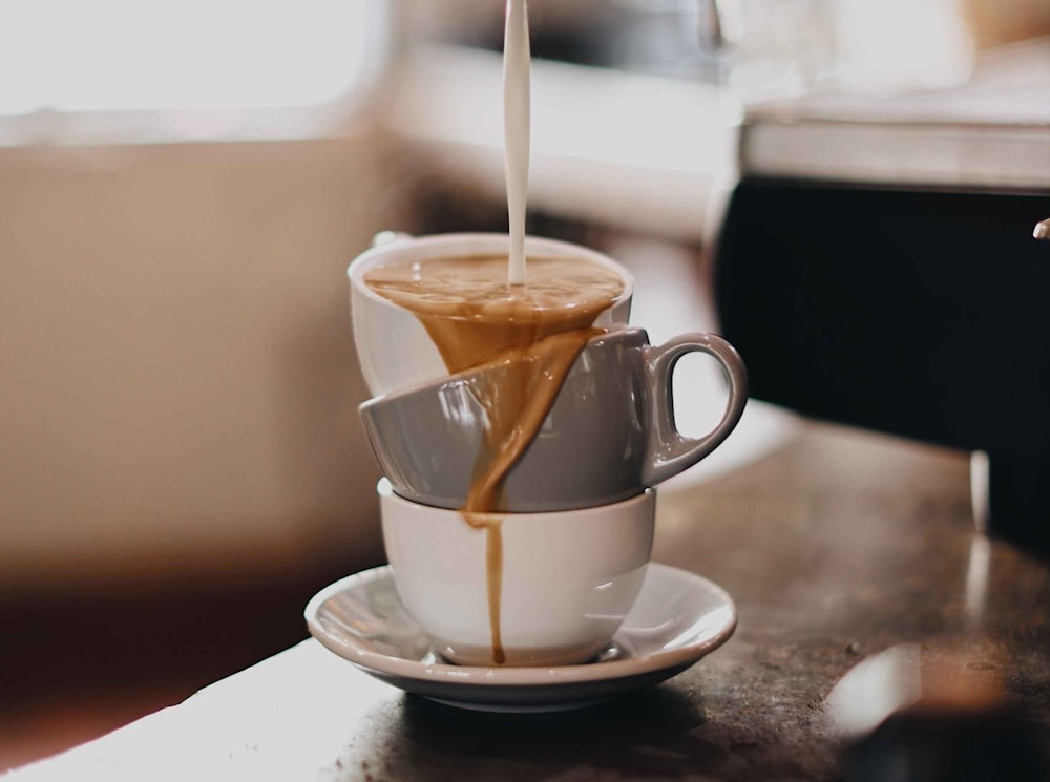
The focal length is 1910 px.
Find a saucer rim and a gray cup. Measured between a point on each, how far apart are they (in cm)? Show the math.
Saucer rim: at (518, 672), depth ≈ 60.7 cm
Gray cup: at (571, 439), depth ≈ 62.9 cm
Difference across the image ≈ 7.6 cm
Depth difference = 62.9 − 60.7 = 2.2 cm
Distance = √(difference across the image² + depth difference²) = √(7.6² + 2.2²) = 7.9 cm
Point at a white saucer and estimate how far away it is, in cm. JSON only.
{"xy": [617, 671], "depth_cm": 61.1}
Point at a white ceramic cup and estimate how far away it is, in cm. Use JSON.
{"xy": [403, 332], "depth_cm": 63.0}
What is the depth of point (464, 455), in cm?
62.7
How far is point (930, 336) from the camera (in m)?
0.847
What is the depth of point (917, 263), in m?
0.849
